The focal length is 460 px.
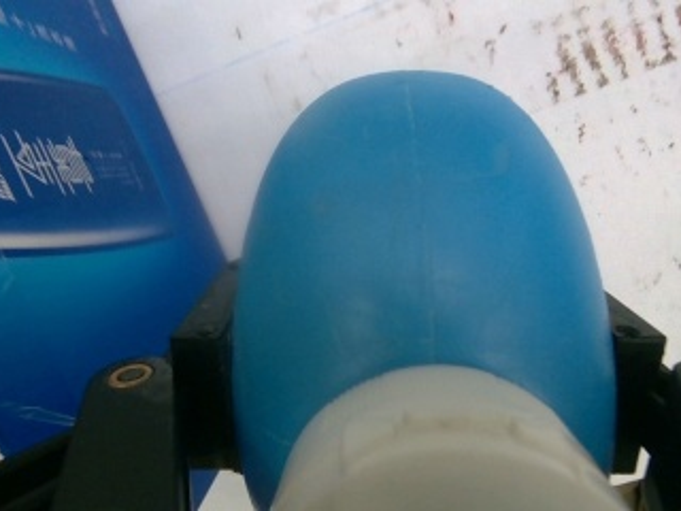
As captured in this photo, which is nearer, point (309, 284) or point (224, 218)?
point (309, 284)

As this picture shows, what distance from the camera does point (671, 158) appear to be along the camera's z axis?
23.1cm

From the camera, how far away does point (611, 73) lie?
0.740 feet

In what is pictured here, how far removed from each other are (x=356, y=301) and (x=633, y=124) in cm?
22.9

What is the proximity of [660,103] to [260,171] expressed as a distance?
0.207 metres

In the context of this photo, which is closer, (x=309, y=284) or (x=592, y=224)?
(x=309, y=284)

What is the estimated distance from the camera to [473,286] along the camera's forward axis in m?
0.068

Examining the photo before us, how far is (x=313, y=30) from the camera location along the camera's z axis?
232 mm

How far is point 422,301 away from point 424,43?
0.200m

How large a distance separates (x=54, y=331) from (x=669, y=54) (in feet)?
0.931

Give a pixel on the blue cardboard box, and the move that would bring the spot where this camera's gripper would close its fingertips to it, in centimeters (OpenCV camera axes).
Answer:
(35, 201), offset (-10.0, -2.3, 2.1)

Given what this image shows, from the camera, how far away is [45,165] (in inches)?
5.64

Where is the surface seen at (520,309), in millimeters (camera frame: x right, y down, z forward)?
(27, 8, 69)

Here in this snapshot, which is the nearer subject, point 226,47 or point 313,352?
point 313,352

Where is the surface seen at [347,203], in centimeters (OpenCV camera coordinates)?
(0.1, -0.8, 7.4)

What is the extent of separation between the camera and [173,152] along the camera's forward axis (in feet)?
0.782

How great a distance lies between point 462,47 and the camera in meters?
0.229

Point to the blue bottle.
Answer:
(420,256)

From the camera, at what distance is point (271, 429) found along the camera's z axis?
0.070m
